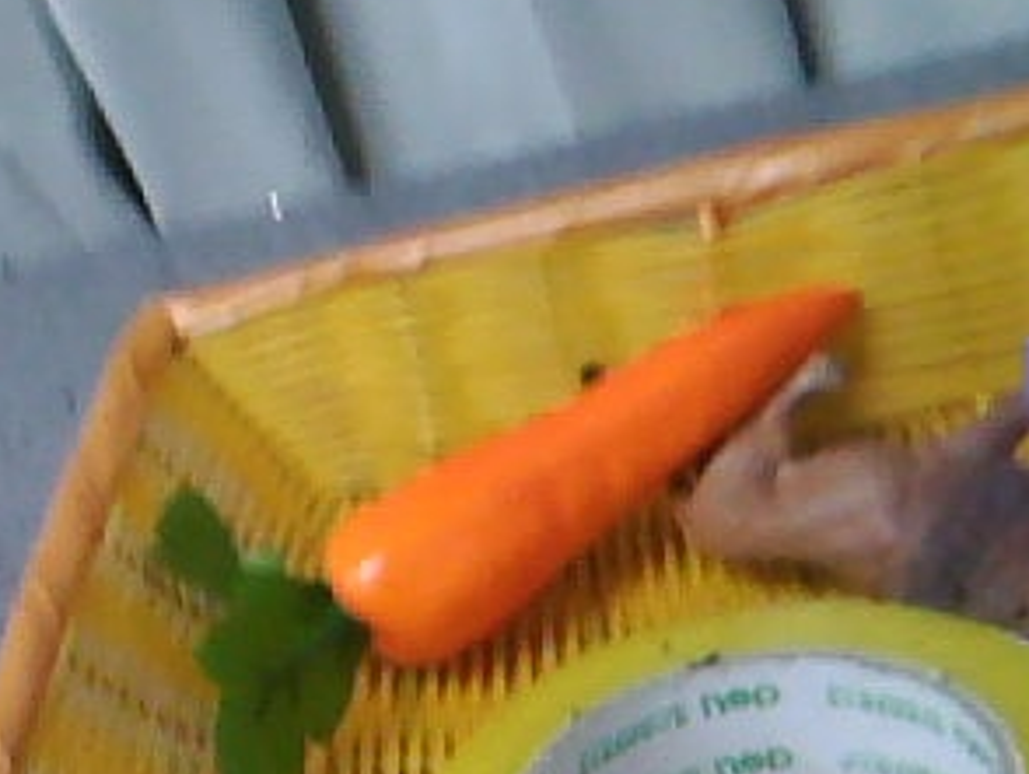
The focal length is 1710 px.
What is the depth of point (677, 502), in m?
0.403
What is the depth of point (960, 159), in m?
0.394
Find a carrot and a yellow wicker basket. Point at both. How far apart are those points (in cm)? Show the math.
Carrot: pixel (453, 548), depth ≈ 38.0 cm
Yellow wicker basket: pixel (292, 390), depth ≈ 45.5 cm
Difference across the image ≈ 5.2 cm
Depth difference = 45.5 - 38.0 = 7.5 cm
Distance = √(difference across the image² + depth difference²) = √(5.2² + 7.5²) = 9.1 cm
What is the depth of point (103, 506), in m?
0.402
